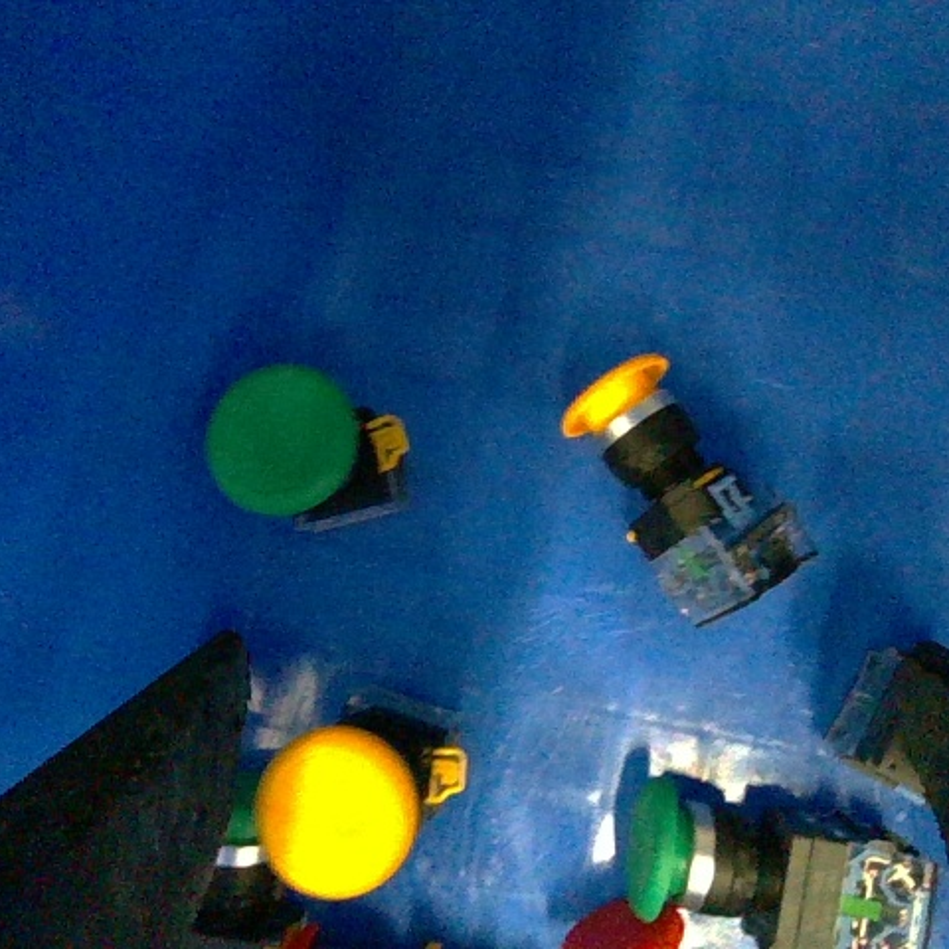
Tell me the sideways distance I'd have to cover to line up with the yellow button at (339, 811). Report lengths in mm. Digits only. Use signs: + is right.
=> -43
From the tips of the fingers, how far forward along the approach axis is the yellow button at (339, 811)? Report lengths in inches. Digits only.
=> 1.5
